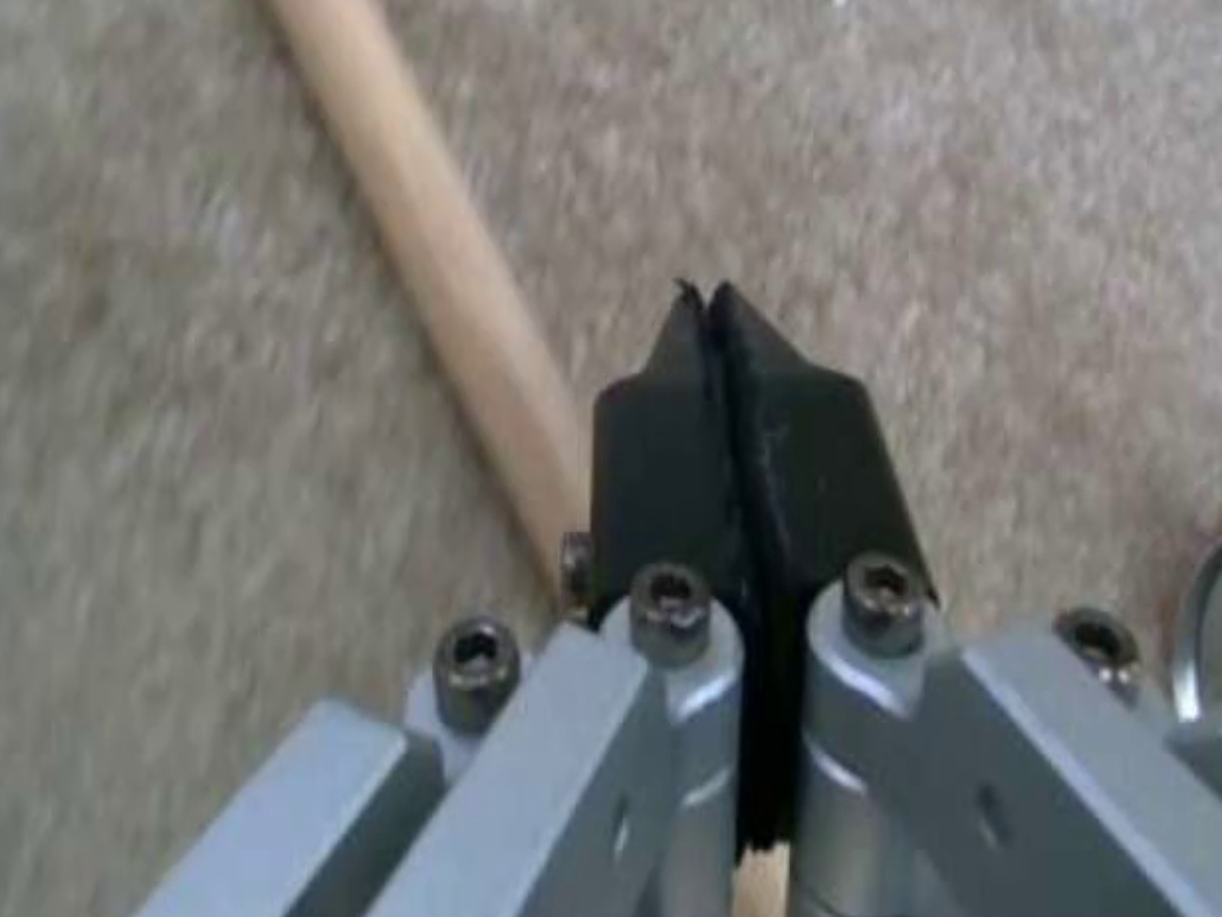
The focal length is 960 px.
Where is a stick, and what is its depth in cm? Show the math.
Location: (346, 82)
Opposite edges: (322, 122), (414, 77)
Size in pixels = √((414 - 322)² + (122 - 77)²) = 102 px
Physical size ≈ 1.6 cm
Distance = focal length · physical size / size in pixels = 960 · 1.6 / 102 = 15.1 cm
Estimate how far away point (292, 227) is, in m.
0.151
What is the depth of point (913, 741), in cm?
8.5
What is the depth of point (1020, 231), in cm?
25.5
